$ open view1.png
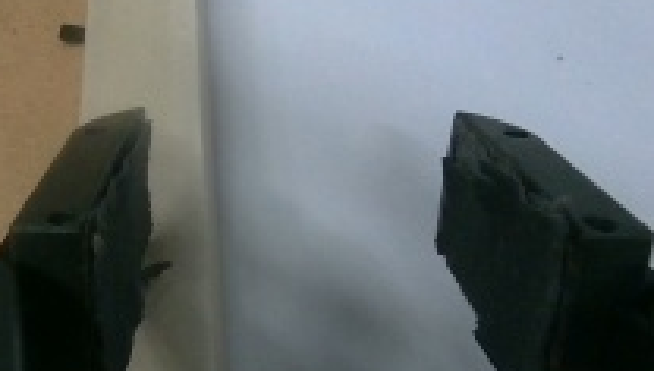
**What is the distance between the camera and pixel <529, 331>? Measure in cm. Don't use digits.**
eight centimetres

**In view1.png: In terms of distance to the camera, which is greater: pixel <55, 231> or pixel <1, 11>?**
pixel <1, 11>

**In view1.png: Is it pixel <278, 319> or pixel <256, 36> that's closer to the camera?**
pixel <278, 319>

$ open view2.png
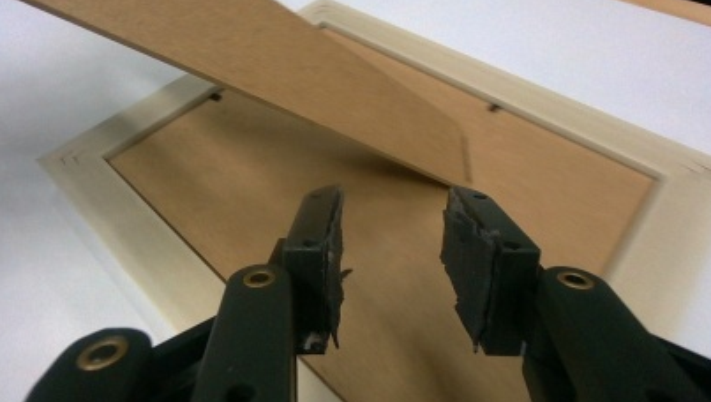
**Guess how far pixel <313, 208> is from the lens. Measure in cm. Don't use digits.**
nine centimetres

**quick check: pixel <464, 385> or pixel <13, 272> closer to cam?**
pixel <464, 385>

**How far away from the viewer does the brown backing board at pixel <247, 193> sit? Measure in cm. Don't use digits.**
seventeen centimetres

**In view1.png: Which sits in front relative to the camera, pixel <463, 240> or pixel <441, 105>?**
pixel <463, 240>

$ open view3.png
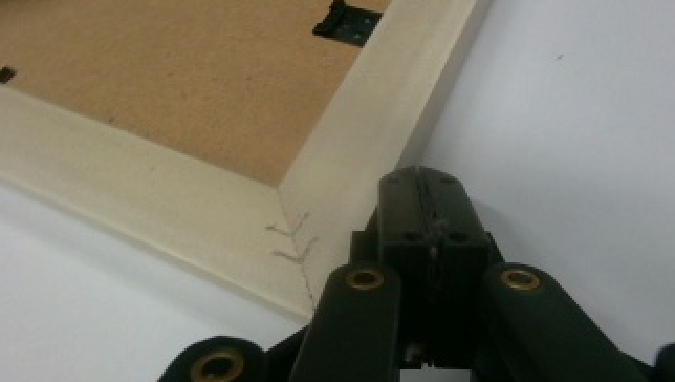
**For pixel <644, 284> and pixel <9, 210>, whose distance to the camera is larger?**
pixel <9, 210>

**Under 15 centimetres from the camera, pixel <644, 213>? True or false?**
true

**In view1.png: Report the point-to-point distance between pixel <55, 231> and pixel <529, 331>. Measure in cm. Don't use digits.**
five centimetres

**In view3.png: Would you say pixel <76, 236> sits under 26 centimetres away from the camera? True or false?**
true

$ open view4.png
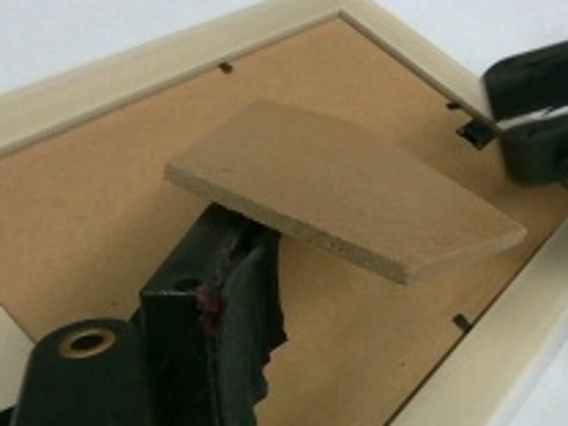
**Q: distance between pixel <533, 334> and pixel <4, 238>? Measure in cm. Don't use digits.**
eighteen centimetres

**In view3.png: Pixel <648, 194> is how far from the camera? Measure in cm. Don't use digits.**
eleven centimetres

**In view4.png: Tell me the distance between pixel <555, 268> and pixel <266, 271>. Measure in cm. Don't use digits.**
seventeen centimetres

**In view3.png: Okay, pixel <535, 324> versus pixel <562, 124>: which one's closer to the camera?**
pixel <535, 324>

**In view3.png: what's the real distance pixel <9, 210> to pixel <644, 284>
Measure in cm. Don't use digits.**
sixteen centimetres

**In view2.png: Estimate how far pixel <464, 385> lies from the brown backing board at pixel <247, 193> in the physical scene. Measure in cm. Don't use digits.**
twelve centimetres

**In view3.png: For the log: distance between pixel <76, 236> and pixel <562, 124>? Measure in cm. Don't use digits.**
thirteen centimetres

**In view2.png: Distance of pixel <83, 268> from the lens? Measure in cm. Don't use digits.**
seventeen centimetres

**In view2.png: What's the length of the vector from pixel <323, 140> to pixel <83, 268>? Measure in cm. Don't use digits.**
twelve centimetres

